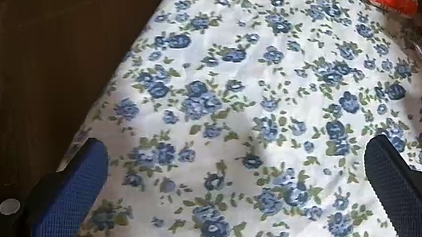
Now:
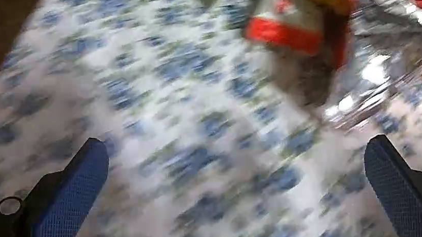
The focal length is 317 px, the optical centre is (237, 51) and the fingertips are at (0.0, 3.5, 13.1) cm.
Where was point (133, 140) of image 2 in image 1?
[291, 53]
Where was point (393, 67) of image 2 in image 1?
out of view
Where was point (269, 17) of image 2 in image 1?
out of view
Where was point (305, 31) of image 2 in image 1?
[407, 0]
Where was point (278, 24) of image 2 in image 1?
out of view
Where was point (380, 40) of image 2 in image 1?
out of view
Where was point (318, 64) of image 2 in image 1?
[413, 25]
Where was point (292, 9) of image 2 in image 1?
out of view
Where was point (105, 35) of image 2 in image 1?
out of view
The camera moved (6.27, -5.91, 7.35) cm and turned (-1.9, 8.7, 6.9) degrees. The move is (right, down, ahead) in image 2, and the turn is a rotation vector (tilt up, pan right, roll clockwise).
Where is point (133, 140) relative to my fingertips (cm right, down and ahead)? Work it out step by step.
Same point in image 1: (291, 53)
Lens distortion: too large to triangulate
Estimated depth ≈ 16.5 cm
Right of the camera ≈ -5.8 cm
Down from the camera ≈ 5.0 cm
From the fingertips = (right, down, depth) − fingertips = (-5.8, 5.0, 16.5) − (0.0, 3.5, 13.1) = (-5.8, 1.5, 3.4) cm
Between the fingers? no
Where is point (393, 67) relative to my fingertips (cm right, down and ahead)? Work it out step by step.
Same point in image 1: out of view, so can't triangulate
Estimated depth ≈ 16.2 cm
Right of the camera ≈ 8.7 cm
Down from the camera ≈ 0.9 cm
From the fingertips = (right, down, depth) − fingertips = (8.7, 0.9, 16.2) − (0.0, 3.5, 13.1) = (8.7, -2.6, 3.1) cm
Between the fingers? no
